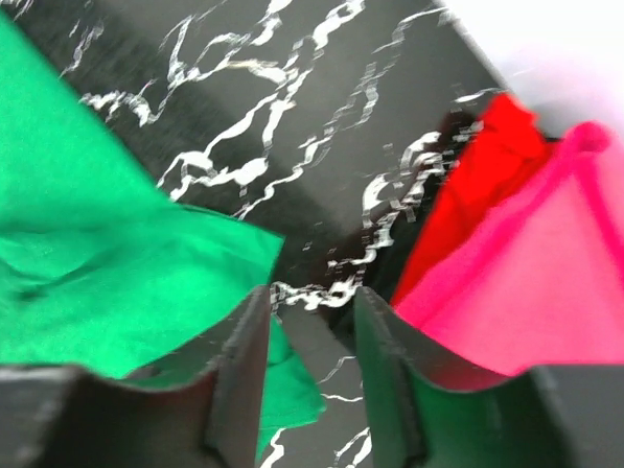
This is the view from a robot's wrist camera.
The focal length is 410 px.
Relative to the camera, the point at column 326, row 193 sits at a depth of 286 mm.
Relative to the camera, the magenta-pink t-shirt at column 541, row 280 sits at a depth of 216 mm.
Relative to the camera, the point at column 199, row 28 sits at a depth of 255 mm.
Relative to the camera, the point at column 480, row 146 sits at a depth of 277 mm.
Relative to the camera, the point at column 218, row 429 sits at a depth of 70 mm.
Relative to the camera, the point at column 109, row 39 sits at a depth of 242 mm.
